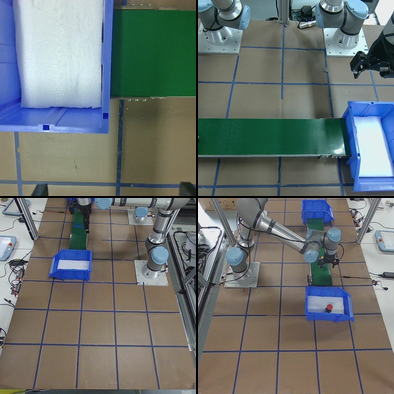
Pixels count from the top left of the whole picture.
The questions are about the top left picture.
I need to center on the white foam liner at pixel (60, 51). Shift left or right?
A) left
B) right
A)
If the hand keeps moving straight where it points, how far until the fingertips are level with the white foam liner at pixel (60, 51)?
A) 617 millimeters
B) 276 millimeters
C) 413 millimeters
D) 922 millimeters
B)
